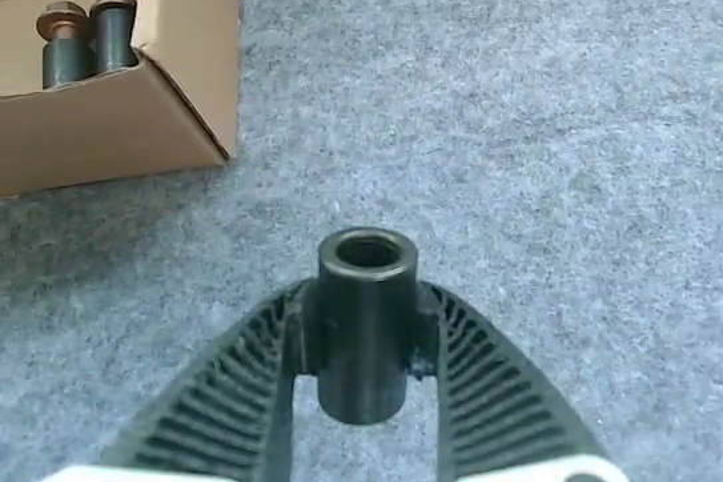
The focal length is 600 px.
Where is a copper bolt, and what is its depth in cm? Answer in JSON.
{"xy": [63, 20], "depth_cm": 23.0}
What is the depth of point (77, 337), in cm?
19.7
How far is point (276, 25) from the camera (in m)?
0.245
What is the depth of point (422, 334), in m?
0.115
